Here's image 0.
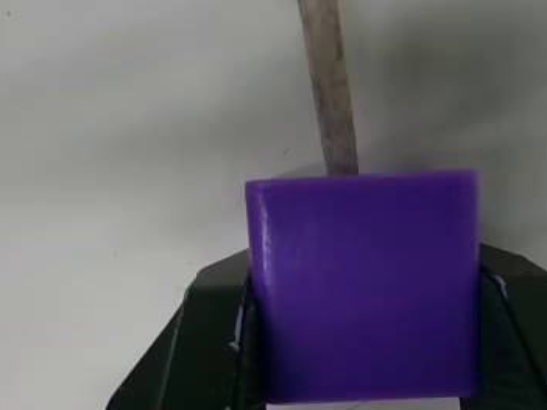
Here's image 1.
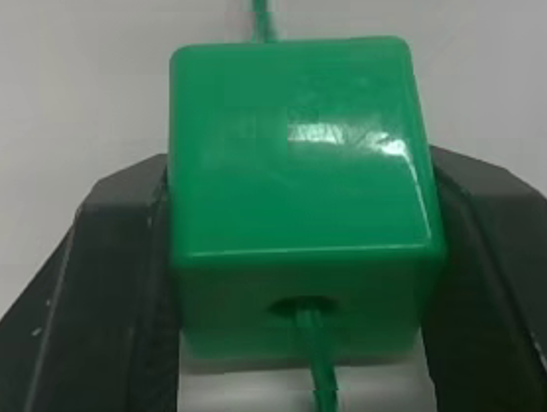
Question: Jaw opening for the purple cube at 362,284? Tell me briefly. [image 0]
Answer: It measures about 2.8 cm.

